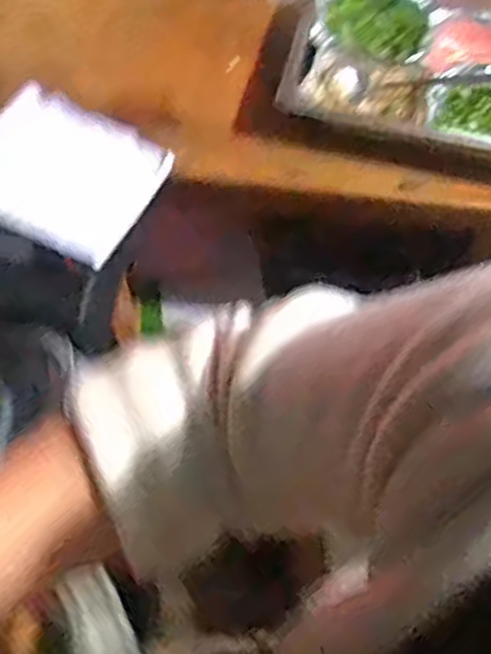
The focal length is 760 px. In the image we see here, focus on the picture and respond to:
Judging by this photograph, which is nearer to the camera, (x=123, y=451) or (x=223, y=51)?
(x=123, y=451)

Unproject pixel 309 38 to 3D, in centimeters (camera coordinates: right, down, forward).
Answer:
(7.7, -34.9, 87.2)

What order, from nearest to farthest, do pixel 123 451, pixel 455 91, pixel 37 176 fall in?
pixel 123 451 → pixel 37 176 → pixel 455 91

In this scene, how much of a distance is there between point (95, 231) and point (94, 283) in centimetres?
4.7

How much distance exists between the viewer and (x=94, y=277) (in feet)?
2.26

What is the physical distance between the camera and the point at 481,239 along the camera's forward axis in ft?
2.84

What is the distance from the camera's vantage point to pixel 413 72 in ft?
2.81

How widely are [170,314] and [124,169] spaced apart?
0.45 m

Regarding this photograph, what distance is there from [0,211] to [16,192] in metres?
0.02

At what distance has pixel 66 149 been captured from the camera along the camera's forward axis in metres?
0.72

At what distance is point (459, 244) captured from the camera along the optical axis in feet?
2.92

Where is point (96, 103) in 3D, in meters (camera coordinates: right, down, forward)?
(-0.178, -0.266, 0.880)

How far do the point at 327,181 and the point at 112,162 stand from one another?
0.819 feet

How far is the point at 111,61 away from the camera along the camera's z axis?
89.6 cm

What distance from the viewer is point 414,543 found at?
0.25 metres

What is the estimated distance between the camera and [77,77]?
89.7cm

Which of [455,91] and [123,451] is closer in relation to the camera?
[123,451]

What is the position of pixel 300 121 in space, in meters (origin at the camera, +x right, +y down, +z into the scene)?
(0.061, -0.228, 0.817)

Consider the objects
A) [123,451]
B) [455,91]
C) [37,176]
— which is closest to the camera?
[123,451]

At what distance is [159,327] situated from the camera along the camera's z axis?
115.2cm

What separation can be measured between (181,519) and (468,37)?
0.75m

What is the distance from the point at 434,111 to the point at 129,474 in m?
0.65

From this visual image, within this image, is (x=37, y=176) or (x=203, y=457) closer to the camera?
(x=203, y=457)
